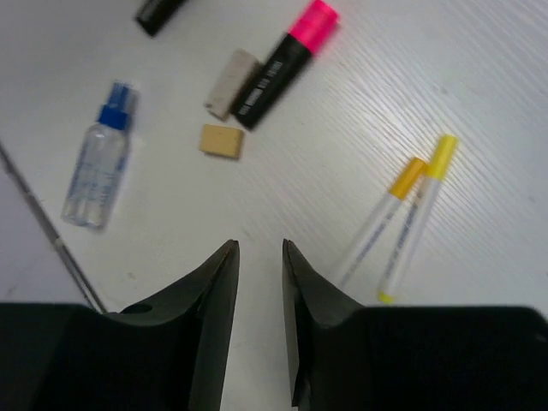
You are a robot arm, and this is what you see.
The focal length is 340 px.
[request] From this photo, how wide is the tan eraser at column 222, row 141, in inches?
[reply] 1.0in
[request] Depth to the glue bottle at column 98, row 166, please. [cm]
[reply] 28.9cm
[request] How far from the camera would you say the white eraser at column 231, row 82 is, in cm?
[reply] 26.5cm
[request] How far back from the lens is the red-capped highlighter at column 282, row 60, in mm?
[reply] 249mm
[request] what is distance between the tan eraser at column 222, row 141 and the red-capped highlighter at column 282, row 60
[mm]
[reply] 76mm
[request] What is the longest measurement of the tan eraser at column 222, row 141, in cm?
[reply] 3.6cm
